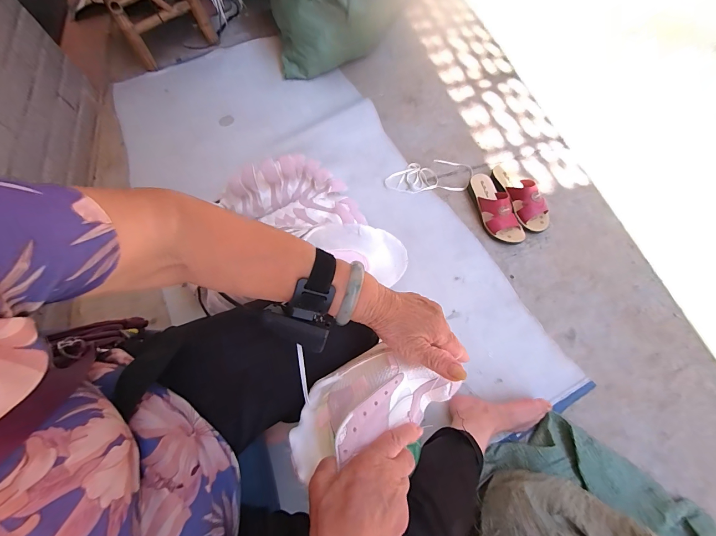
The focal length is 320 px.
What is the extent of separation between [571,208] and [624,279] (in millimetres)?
227

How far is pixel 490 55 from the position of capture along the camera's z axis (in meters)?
1.148

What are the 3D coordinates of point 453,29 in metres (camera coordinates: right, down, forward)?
(0.343, -0.862, 1.139)

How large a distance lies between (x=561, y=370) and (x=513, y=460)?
0.763 feet

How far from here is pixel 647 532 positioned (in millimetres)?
464

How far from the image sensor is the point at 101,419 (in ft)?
0.712

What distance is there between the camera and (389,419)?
0.323 m

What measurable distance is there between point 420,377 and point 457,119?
96.2 centimetres

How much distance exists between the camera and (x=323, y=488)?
0.268 meters

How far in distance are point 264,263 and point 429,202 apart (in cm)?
72.2

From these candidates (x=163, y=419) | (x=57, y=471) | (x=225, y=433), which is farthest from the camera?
(x=225, y=433)

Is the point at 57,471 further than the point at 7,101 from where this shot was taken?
No

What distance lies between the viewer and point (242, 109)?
106.3 cm

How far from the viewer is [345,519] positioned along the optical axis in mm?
246

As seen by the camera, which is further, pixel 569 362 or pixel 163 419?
pixel 569 362

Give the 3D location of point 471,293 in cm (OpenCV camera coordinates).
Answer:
(28.4, 6.3, 78.9)

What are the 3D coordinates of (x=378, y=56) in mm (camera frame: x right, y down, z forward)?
(69, -720, 1075)

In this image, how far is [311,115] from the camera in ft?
3.385

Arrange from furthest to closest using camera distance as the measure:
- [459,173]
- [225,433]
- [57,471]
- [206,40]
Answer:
1. [206,40]
2. [459,173]
3. [225,433]
4. [57,471]

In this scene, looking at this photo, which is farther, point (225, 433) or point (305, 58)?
point (305, 58)

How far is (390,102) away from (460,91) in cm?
24.1

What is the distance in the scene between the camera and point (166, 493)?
0.859 ft
